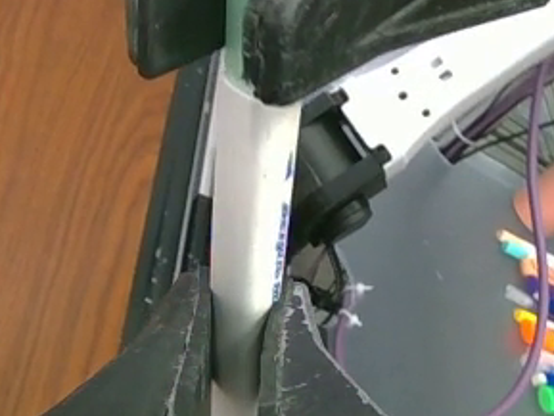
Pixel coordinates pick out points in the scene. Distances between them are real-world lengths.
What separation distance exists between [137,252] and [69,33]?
0.672ft

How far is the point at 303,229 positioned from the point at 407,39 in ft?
1.214

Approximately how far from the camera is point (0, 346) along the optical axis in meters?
0.434

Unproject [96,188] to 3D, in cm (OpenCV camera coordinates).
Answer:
(-12.9, -1.4, 53.8)

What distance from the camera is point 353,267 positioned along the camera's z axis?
0.649 meters

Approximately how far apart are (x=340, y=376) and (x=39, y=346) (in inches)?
15.30

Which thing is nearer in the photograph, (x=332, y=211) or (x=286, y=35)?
(x=286, y=35)

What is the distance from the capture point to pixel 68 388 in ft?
0.292

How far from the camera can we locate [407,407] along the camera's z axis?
0.277 feet

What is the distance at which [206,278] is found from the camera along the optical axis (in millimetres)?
137

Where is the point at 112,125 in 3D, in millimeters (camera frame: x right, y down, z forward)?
(-128, -65, 581)

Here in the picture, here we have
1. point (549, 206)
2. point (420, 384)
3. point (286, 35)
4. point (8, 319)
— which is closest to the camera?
point (286, 35)

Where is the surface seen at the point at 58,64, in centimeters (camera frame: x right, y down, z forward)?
(-17.2, -11.3, 58.2)

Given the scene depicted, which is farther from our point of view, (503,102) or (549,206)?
(549,206)

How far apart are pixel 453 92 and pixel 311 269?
0.508 ft

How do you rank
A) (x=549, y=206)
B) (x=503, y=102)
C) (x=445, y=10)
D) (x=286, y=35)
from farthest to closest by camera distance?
1. (x=549, y=206)
2. (x=503, y=102)
3. (x=445, y=10)
4. (x=286, y=35)

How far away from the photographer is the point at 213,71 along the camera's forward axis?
2.293 ft

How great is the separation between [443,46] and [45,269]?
29.2cm

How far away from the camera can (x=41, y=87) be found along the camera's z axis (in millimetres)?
560

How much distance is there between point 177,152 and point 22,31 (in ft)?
0.503

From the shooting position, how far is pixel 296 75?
9.0 centimetres

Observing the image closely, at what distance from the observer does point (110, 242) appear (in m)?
0.520
